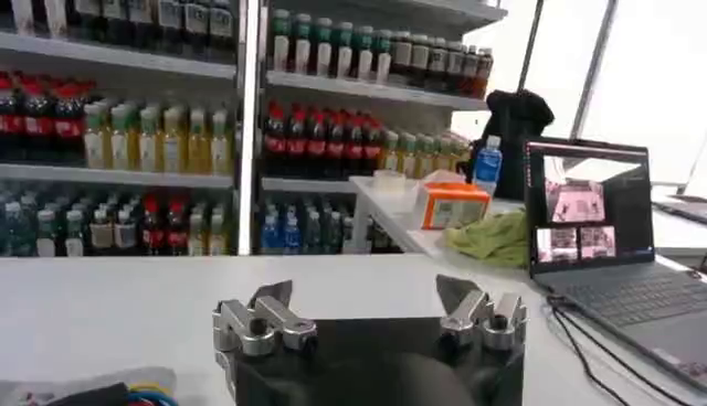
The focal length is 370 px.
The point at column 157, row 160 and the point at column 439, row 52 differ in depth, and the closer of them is the point at column 157, row 160.
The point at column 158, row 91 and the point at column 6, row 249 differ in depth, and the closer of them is the point at column 6, row 249.
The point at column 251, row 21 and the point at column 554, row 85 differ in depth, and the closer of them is the point at column 251, row 21.
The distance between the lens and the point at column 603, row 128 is 235cm.
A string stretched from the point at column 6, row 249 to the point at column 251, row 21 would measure 104cm.
